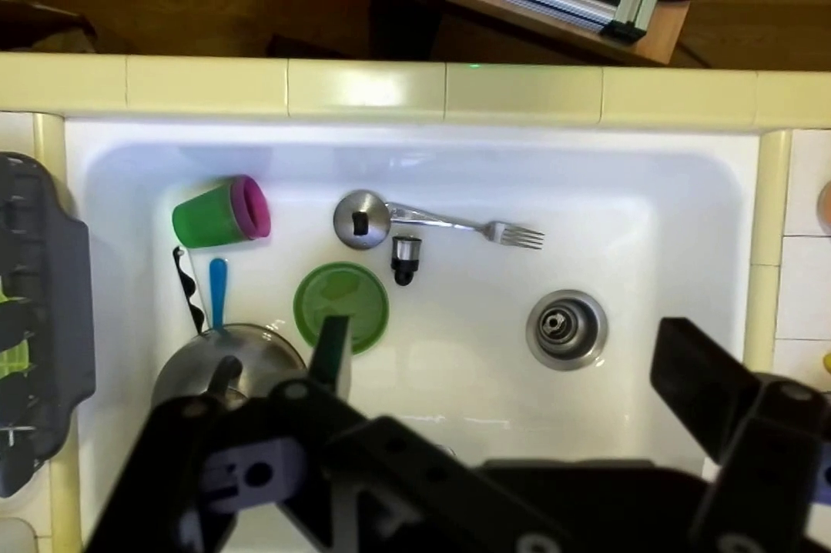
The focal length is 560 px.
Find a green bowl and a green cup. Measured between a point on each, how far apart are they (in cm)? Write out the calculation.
Green bowl: pixel (342, 292), depth ≈ 72.6 cm
Green cup: pixel (209, 214), depth ≈ 69.0 cm
Offset across the image ≈ 18.5 cm
Depth offset = 72.6 − 69.0 = 3.6 cm
Straight-line distance = √(offset across the image² + depth offset²) = √(18.5² + 3.6²) = 18.8 cm
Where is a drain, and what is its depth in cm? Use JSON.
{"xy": [567, 331], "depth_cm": 76.9}
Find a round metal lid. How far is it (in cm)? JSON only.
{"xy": [360, 219], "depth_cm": 72.7}
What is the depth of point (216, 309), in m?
0.750
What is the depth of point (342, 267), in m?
0.723
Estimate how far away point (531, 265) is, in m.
0.757
